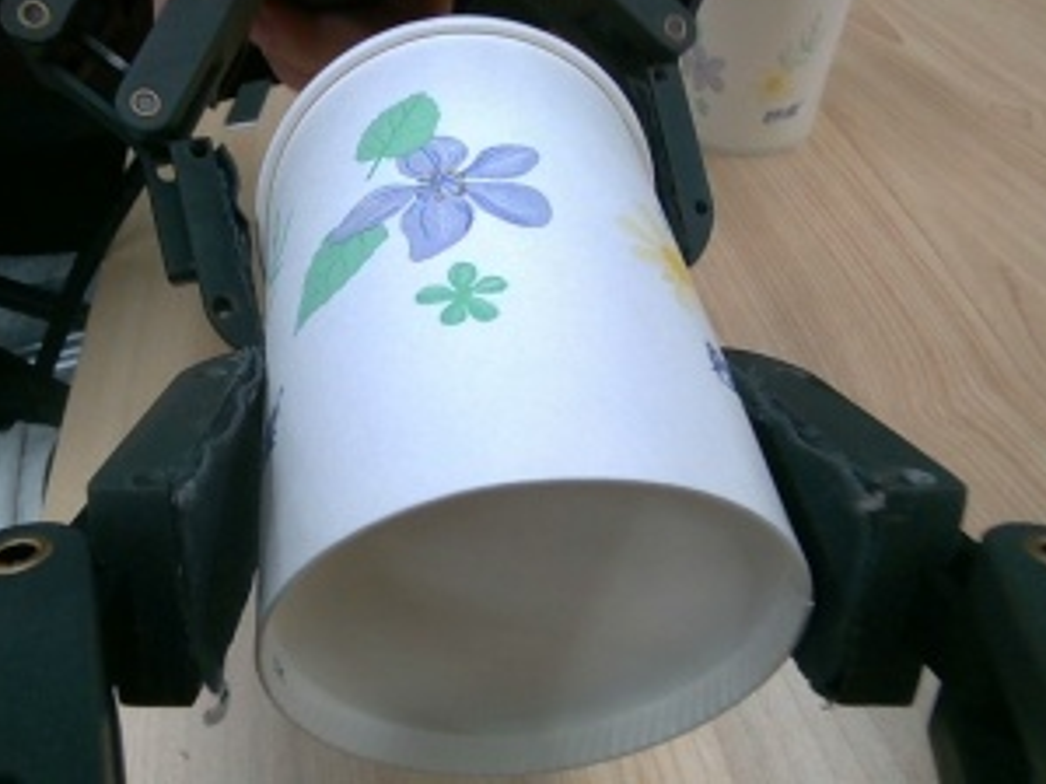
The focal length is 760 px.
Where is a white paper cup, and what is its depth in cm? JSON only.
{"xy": [533, 600], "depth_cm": 7.1}
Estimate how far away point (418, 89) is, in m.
0.096
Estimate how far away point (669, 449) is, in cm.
6.4
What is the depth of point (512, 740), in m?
0.083
